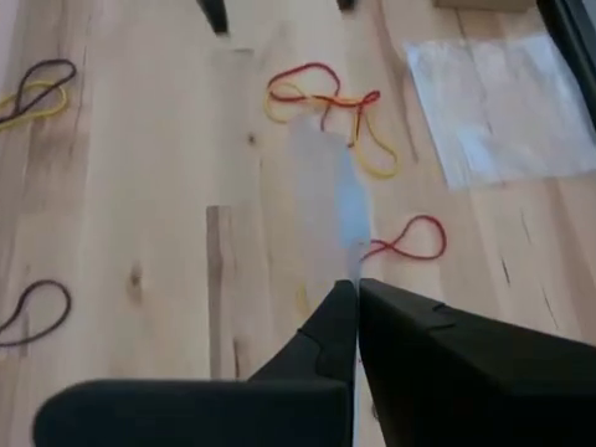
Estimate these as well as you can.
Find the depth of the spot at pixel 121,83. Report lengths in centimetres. 34.9 cm or so.
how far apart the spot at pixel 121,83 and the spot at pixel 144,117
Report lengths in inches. Just about 1.6 in.
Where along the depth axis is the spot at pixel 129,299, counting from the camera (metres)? 0.285 m or so.
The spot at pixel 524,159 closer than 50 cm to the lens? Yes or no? yes
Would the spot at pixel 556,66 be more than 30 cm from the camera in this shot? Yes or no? yes
